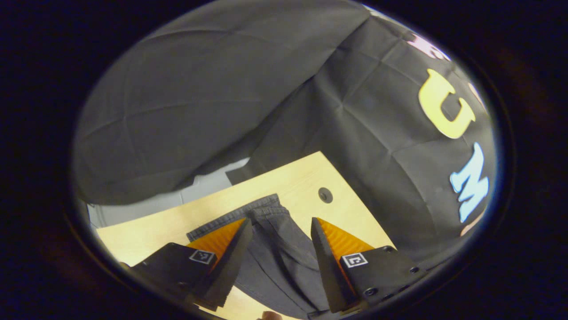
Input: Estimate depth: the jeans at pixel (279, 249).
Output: around 278 millimetres
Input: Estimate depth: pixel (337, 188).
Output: around 552 millimetres
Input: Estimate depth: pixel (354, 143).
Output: around 760 millimetres
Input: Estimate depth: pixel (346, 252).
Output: around 71 millimetres
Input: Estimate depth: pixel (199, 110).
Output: around 630 millimetres
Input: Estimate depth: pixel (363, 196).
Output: around 742 millimetres
